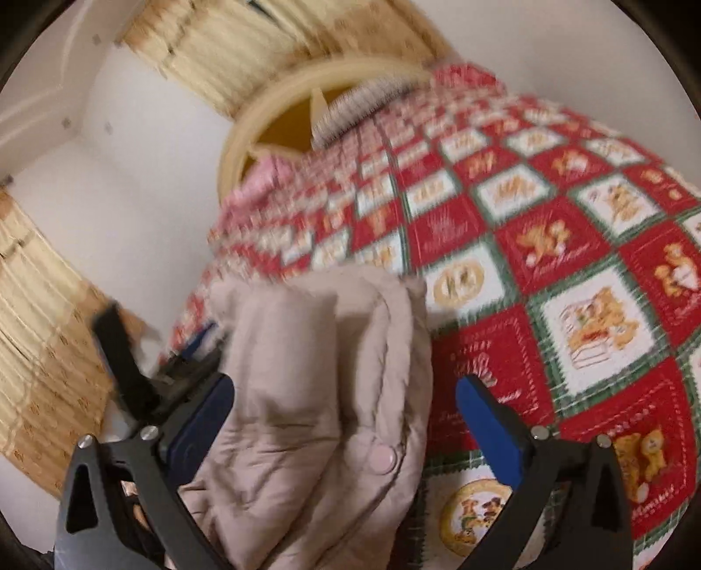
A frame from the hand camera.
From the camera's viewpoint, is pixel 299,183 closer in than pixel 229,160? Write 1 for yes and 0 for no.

1

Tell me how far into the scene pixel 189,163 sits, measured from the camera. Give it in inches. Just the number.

64.7

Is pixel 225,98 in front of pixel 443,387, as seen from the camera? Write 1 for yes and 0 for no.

0

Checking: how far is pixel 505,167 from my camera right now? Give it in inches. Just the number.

10.8

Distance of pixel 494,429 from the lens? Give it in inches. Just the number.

2.8

